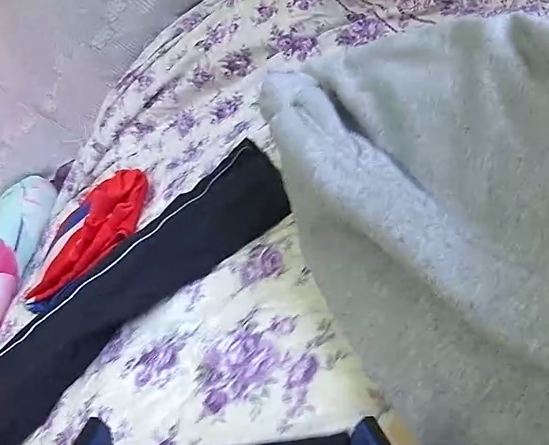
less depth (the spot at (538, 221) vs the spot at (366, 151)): the spot at (538, 221)
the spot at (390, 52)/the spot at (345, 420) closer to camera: the spot at (345, 420)
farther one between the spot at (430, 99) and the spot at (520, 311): the spot at (430, 99)
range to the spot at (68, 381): 13.5 inches
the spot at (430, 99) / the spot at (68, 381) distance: 14.9 inches
